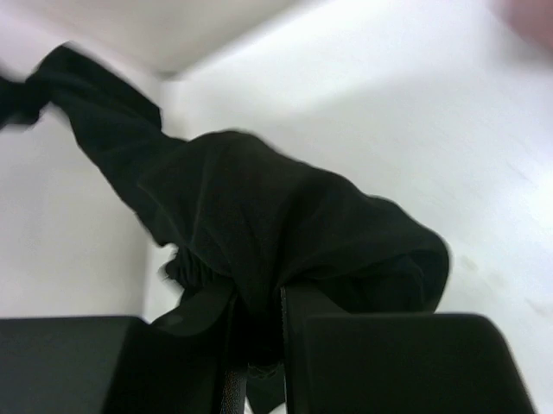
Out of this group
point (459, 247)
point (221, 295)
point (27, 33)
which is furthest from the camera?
point (27, 33)

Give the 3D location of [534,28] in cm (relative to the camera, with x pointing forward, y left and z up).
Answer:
(37.4, -28.5, 20.3)

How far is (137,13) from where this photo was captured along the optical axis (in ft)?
2.293

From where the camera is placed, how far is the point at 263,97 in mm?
672

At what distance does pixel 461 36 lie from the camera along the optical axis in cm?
42.7

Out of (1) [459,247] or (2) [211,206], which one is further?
(1) [459,247]

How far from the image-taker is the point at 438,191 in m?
0.415

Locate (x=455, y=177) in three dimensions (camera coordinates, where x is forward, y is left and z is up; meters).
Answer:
(0.403, -0.212, 0.039)

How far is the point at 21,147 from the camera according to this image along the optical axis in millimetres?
708

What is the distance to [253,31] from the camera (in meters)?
0.720

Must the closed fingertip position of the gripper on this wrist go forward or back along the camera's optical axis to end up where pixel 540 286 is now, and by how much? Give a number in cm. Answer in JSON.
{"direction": "forward", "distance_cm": 18.4}

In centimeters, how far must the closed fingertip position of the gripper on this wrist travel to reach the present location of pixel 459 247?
32.2

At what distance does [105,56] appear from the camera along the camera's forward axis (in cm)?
84.2

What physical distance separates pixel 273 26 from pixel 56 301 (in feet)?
2.486

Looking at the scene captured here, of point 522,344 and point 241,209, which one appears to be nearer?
point 241,209

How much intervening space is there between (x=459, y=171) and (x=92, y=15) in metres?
0.787

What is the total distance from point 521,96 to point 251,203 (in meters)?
0.395

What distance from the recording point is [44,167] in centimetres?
73.9

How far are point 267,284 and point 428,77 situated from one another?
1.477 ft

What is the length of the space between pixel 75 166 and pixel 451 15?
2.616 feet

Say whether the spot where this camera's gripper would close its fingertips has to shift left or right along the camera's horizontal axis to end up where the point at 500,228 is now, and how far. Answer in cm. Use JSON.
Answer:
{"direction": "right", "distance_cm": 24.6}

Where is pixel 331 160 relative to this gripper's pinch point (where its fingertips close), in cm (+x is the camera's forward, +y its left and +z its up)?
(38.3, -8.8, 9.6)

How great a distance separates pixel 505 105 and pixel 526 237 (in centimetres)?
15.1

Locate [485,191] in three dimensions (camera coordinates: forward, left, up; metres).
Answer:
(0.380, -0.233, 0.021)

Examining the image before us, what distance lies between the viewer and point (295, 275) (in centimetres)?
10.8

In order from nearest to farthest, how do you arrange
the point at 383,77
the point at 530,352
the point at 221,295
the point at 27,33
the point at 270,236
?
1. the point at 221,295
2. the point at 270,236
3. the point at 530,352
4. the point at 383,77
5. the point at 27,33

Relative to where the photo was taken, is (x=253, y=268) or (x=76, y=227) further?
(x=76, y=227)
